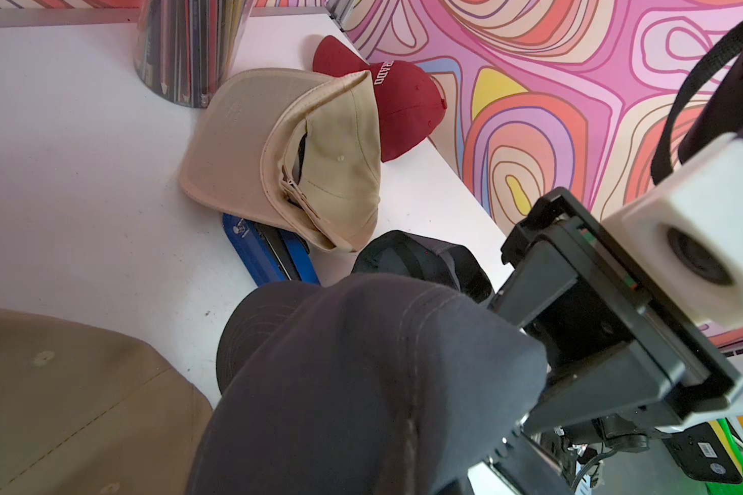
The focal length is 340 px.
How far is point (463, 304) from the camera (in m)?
0.098
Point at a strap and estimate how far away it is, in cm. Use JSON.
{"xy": [727, 48], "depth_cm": 14.9}
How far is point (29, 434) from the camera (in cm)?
18.9
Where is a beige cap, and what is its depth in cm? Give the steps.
Location: (271, 106)
Edge pixels: (186, 155), (380, 162)
Size in pixels = sqrt((380 - 186)^2 + (162 - 155)^2) = 194 px
True size ≈ 21.8 cm
Depth = focal length * true size / size in pixels = 340 * 21.8 / 194 = 38.2 cm
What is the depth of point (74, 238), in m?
0.267
